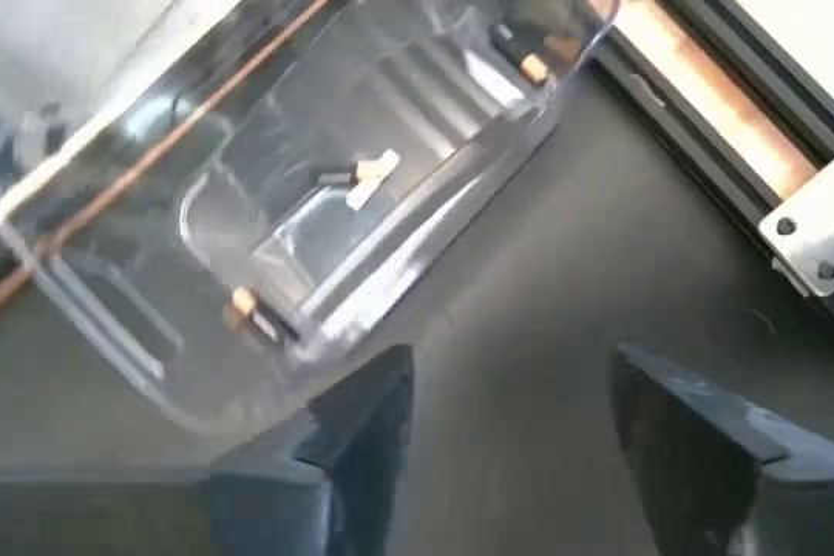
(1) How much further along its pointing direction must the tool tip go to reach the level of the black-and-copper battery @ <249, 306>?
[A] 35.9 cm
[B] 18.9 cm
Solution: B
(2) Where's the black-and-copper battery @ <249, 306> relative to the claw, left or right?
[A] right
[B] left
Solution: B
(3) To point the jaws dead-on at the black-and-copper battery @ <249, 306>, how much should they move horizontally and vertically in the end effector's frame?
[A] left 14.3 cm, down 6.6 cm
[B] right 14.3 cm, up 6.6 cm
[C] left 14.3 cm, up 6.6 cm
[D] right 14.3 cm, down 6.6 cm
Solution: A
